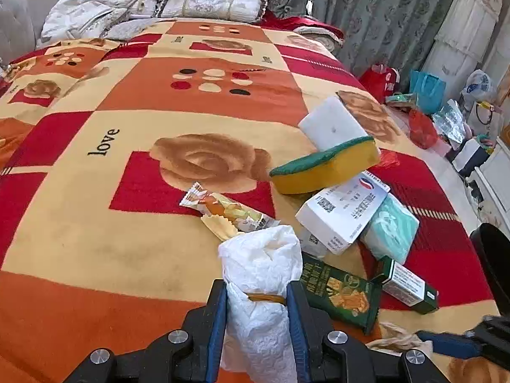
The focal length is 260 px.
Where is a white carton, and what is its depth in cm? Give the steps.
Position in the image: (336, 214)
Edge pixels: (326, 188), (366, 224)
Size in pixels = √((366 − 326)² + (224 − 188)²) = 54 px
Physical size ≈ 4.3 cm
Depth = focal length × physical size / size in pixels = 260 × 4.3 / 54 = 20.7 cm
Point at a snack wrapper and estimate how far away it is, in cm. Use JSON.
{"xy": [207, 202], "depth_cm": 22.2}
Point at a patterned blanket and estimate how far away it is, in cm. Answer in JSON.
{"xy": [61, 246], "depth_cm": 18.3}
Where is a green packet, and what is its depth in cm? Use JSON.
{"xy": [350, 300], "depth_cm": 19.3}
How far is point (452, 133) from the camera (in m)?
1.51
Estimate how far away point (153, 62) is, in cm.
43.7
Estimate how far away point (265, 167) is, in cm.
28.7
